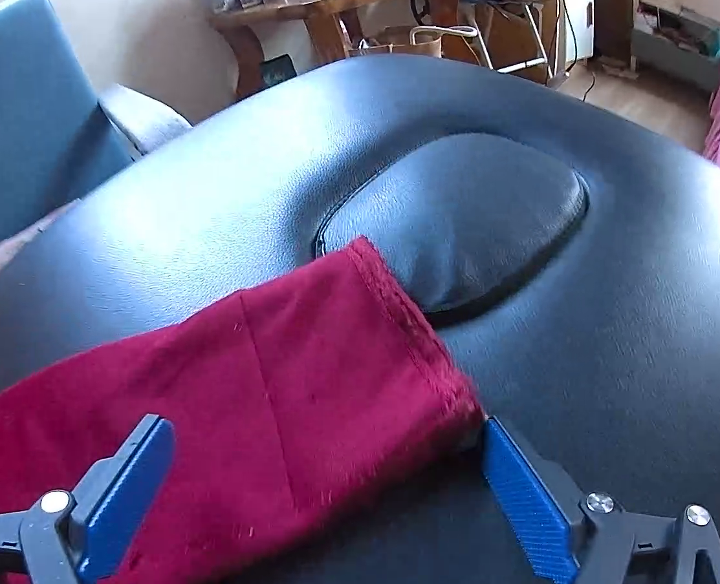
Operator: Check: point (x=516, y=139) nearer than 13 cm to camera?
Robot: No.
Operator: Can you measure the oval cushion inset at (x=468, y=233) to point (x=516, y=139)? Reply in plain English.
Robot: The oval cushion inset at (x=468, y=233) and point (x=516, y=139) sit about 10.0 cm from each other.
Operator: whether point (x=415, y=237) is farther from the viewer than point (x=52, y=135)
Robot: No.
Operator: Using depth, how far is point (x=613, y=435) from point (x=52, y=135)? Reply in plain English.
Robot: The direct distance between point (x=613, y=435) and point (x=52, y=135) works out to 92.7 cm.
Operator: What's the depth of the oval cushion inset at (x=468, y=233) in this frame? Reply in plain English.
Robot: The oval cushion inset at (x=468, y=233) is at a depth of 18.3 cm.
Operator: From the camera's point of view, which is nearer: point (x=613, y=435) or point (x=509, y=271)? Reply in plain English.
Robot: Looking at point (x=613, y=435) and point (x=509, y=271), what sits nearer the lens is point (x=613, y=435).
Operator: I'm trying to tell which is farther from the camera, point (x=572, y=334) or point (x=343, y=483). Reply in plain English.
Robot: Between point (x=572, y=334) and point (x=343, y=483), the object deeper in the scene is point (x=572, y=334).
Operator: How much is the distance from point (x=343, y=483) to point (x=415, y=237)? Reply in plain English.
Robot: distance from point (x=343, y=483) to point (x=415, y=237) is roughly 11.6 cm
